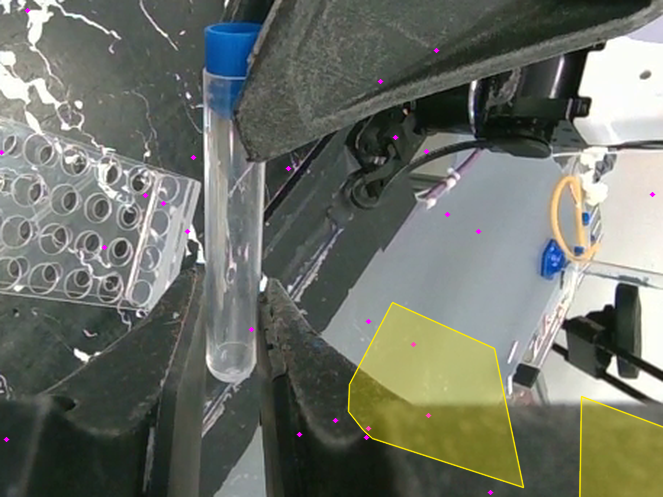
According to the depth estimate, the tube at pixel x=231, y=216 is 130 mm from the camera.
